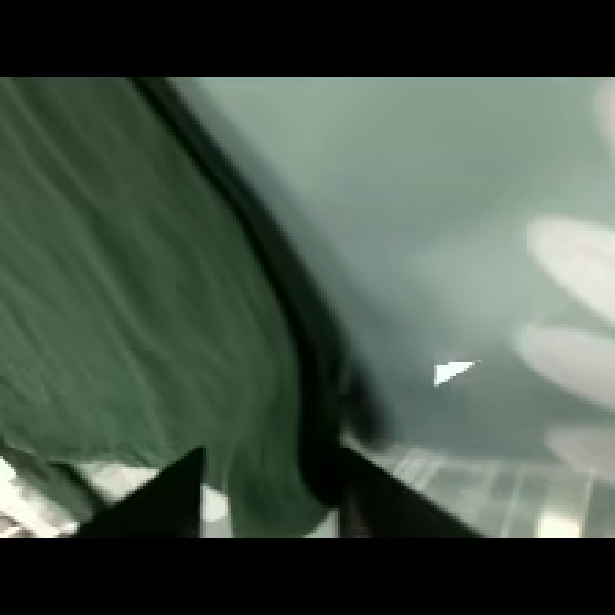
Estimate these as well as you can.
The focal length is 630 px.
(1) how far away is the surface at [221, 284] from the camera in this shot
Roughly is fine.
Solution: 0.18 meters
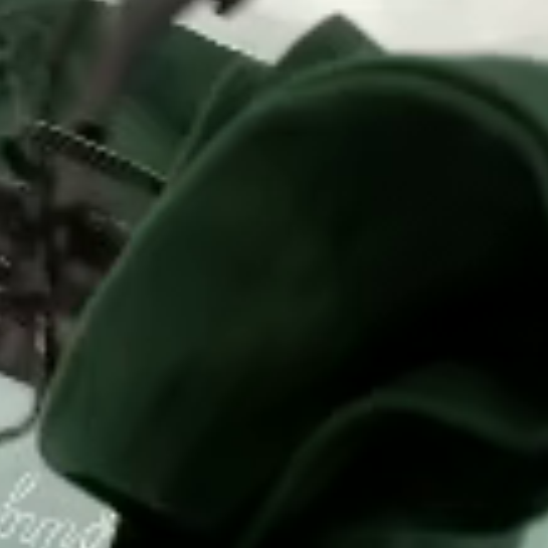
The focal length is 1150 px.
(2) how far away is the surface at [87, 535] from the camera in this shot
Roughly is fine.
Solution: 0.55 meters
